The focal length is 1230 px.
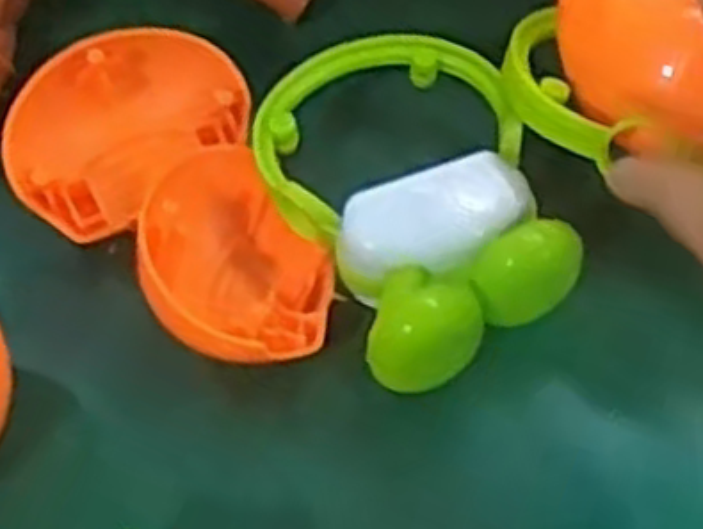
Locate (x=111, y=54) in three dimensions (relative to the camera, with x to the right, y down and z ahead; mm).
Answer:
(-90, -79, 476)

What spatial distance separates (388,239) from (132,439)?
11.6cm

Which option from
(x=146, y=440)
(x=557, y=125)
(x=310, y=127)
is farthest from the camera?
(x=310, y=127)

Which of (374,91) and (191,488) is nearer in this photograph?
(191,488)

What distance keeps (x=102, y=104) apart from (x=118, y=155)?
2.1cm

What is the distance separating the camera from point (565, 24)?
415 mm

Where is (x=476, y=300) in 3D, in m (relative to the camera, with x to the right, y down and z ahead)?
(0.042, 0.012, 0.416)

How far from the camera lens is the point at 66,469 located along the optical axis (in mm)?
446

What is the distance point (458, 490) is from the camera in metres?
0.427

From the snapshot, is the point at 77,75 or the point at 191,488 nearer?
the point at 191,488

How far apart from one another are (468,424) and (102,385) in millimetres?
134

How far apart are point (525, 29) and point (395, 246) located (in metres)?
0.088

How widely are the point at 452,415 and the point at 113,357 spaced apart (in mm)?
128

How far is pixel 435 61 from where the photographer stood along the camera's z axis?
0.470m

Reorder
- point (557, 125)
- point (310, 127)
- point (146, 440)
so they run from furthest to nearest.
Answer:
point (310, 127) → point (146, 440) → point (557, 125)

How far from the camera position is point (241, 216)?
475 mm

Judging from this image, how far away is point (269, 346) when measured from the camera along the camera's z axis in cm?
41.8

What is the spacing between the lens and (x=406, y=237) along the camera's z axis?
42.6 centimetres

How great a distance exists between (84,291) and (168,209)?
0.067m

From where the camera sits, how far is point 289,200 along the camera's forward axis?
17.33 inches

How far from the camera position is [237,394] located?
0.446 meters

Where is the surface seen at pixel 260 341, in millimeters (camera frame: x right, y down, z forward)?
(-30, 25, 414)
